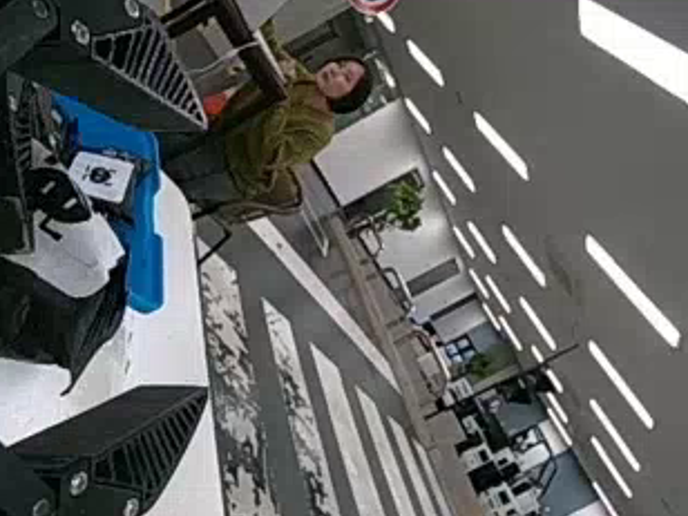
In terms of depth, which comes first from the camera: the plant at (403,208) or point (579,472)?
plant at (403,208)
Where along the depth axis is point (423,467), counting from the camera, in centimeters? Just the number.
565
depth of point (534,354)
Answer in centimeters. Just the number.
764
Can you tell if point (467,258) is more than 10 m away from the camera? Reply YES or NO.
NO
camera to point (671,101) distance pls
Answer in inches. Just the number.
102
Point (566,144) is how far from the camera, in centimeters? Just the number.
415
